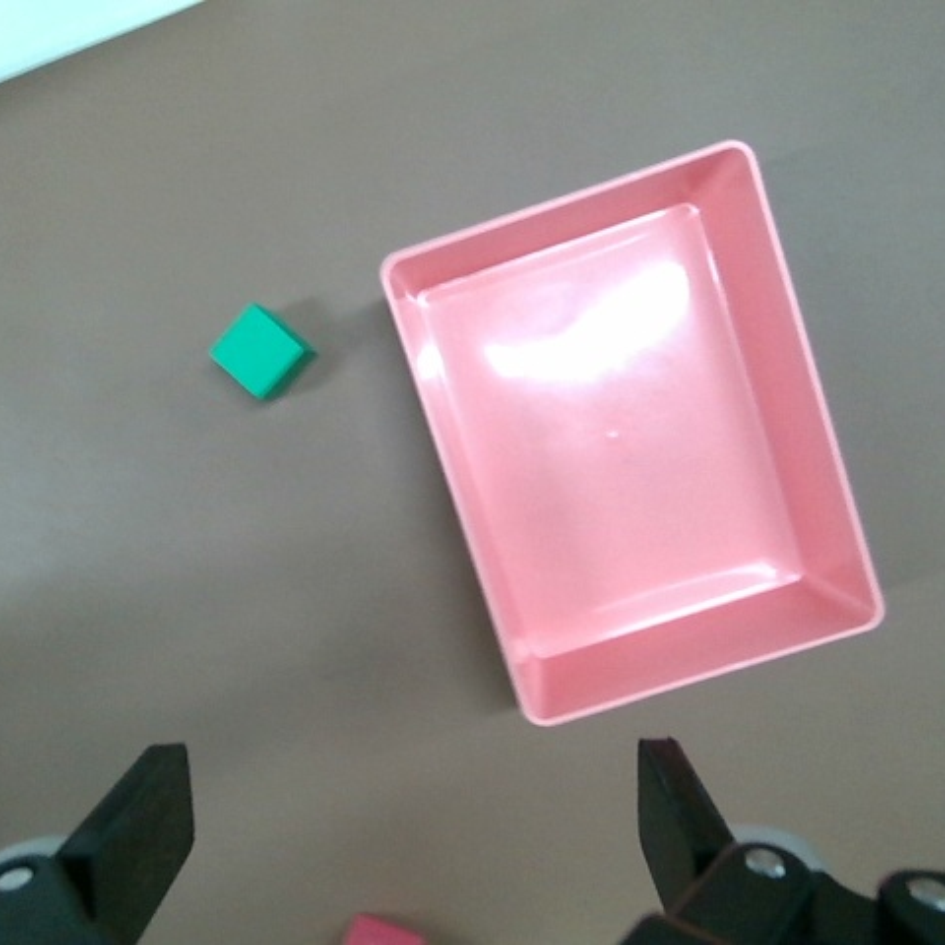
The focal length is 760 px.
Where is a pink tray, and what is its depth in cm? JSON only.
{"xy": [619, 443], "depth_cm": 58.0}
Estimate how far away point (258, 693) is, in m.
0.61
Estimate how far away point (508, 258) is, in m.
0.56
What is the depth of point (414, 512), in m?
0.59
